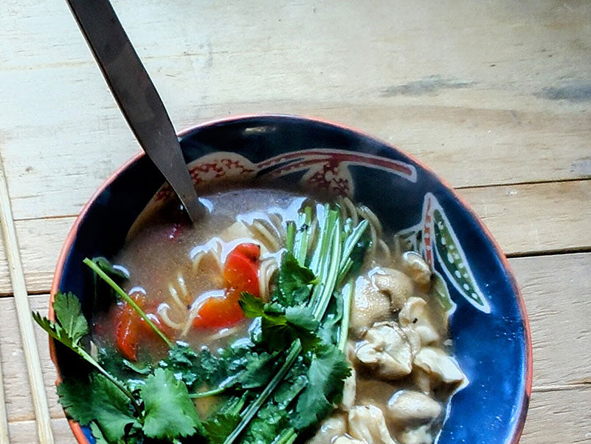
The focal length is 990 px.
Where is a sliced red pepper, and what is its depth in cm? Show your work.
Location: (130, 325)
Endpoints: (127, 357), (133, 289)
Span in the image = sqrt((133 - 127)**2 + (357 - 289)**2) = 68 px
Real span ~ 2.9 cm
Distance from the camera = focal length * real span / span in the image = 990 * 2.9 / 68 = 42.2 cm
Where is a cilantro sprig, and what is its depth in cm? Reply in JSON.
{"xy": [246, 411], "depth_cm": 40.7}
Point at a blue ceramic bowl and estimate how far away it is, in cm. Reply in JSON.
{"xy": [448, 253], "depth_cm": 43.0}
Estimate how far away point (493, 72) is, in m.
0.50
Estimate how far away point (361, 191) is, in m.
0.44
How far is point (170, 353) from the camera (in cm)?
42.4
